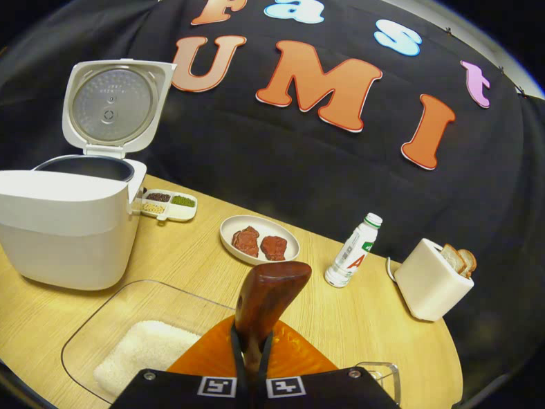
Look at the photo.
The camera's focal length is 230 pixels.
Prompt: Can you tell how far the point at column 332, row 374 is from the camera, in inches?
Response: 2.3 inches

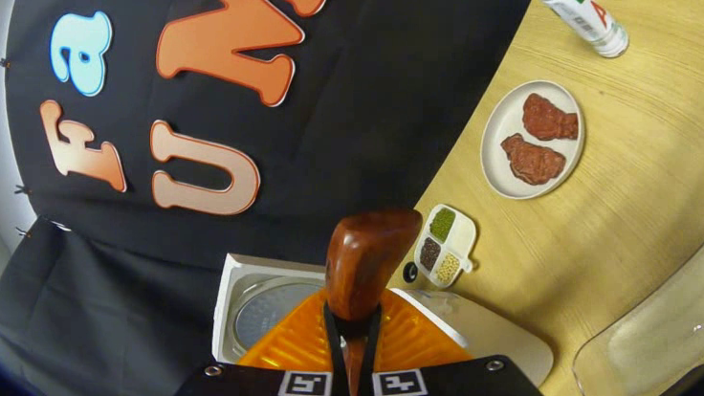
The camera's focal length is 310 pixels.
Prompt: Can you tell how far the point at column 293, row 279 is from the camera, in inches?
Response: 15.4 inches

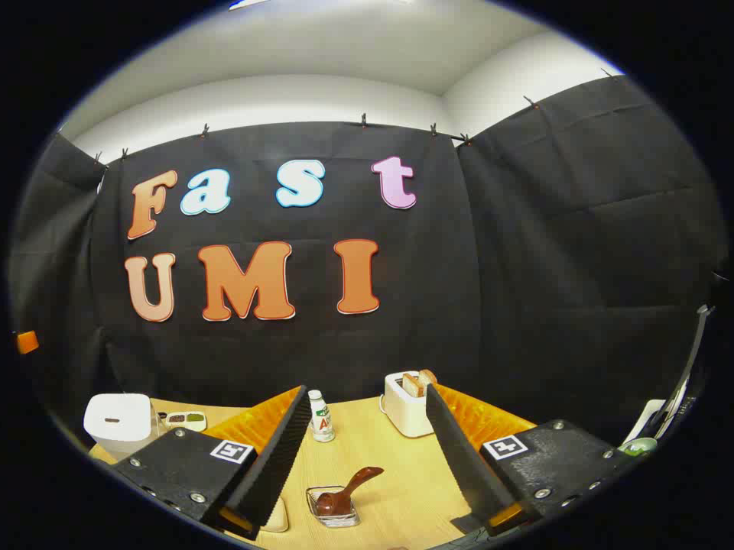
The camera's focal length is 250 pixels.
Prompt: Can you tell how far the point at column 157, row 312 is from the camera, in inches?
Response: 28.3 inches

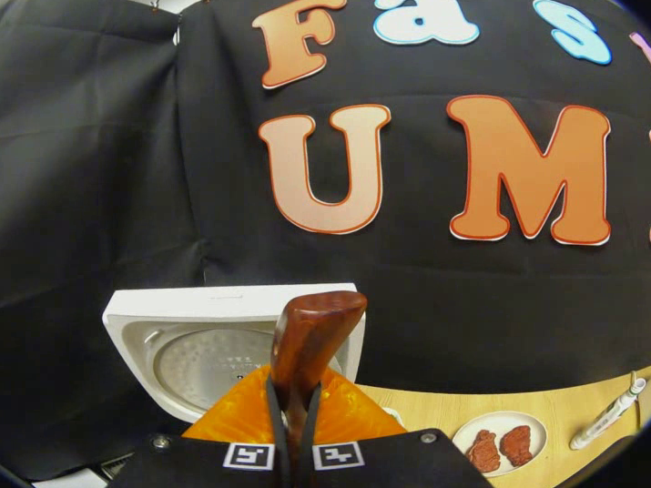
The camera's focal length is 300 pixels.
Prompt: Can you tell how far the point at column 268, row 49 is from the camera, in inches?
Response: 23.7 inches

